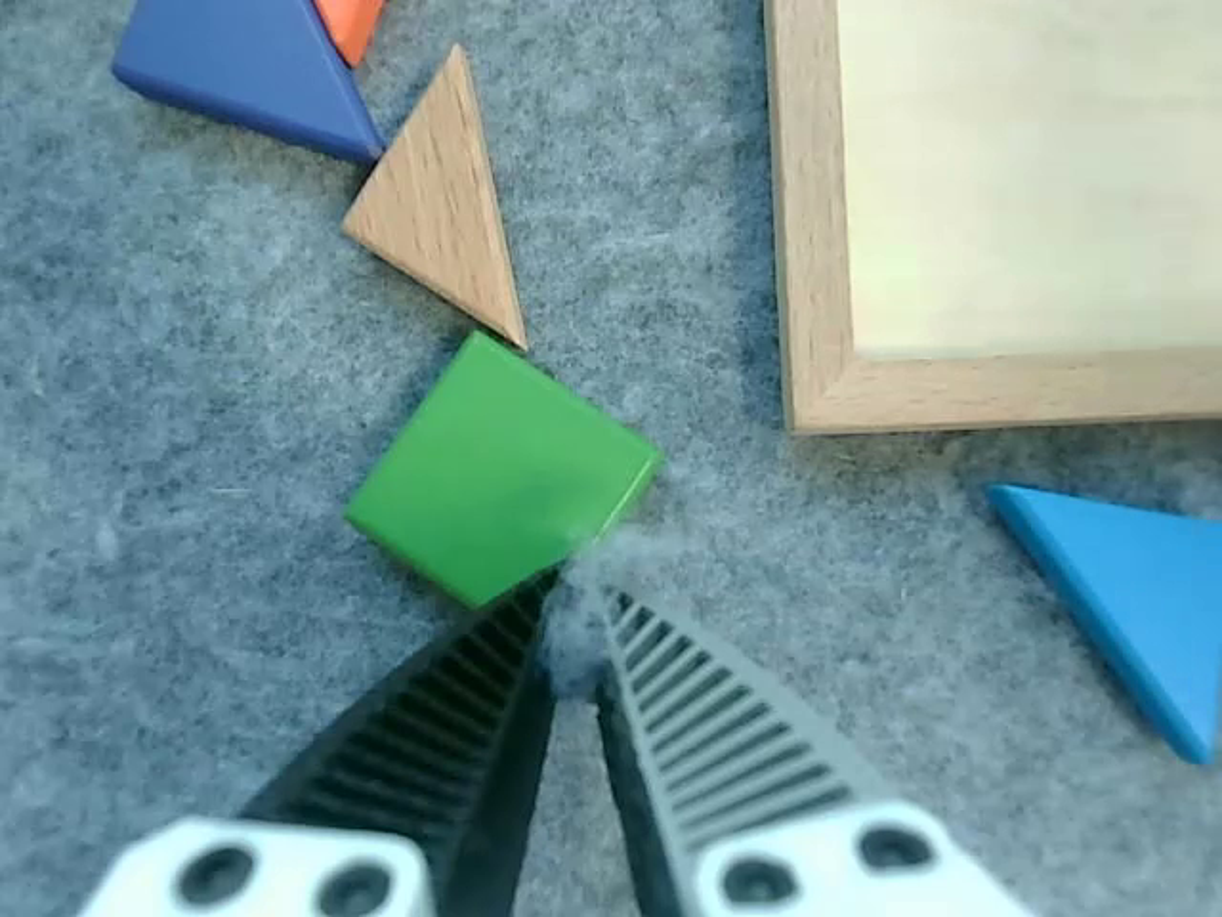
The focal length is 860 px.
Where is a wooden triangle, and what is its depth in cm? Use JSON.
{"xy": [443, 201], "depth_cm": 13.4}
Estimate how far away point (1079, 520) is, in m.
0.125
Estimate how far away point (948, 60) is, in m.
0.138
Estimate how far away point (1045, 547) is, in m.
0.126
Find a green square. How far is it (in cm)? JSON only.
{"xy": [501, 493], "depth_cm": 12.9}
